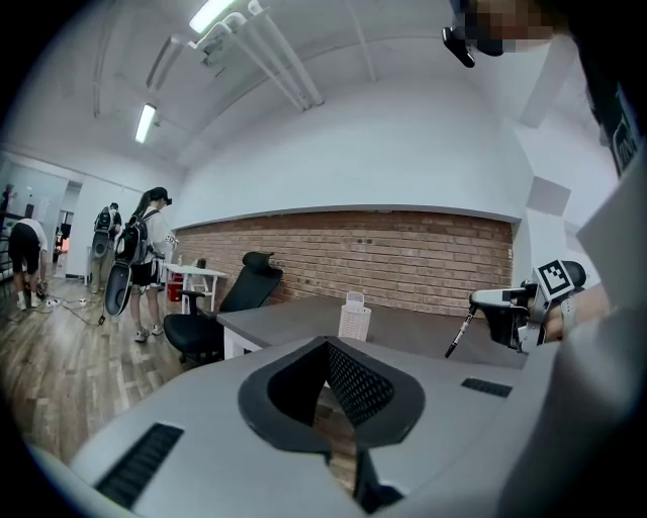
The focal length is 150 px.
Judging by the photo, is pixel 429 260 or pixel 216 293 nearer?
pixel 429 260

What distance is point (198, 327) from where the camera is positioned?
78.8cm

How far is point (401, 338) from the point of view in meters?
0.476

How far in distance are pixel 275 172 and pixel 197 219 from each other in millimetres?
1793

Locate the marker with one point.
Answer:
(460, 333)

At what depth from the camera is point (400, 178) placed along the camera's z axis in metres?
0.920

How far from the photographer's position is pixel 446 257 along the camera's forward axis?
2.869 ft

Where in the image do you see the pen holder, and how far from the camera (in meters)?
(355, 320), 0.400 meters

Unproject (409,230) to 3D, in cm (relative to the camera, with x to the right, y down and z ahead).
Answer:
(60.7, -20.1, 99.3)

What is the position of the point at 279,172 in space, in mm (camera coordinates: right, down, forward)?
(-453, -866, 1386)

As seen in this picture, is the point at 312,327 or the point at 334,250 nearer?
the point at 312,327

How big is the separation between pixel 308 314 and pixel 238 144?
274.5 centimetres

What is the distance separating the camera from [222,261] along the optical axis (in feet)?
5.980

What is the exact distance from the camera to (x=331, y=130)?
1206 mm

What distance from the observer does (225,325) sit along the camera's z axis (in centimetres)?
41.7

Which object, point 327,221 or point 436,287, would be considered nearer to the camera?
point 436,287

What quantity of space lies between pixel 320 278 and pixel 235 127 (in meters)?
2.969

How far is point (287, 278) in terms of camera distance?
4.448ft

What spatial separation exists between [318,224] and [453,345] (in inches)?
47.32
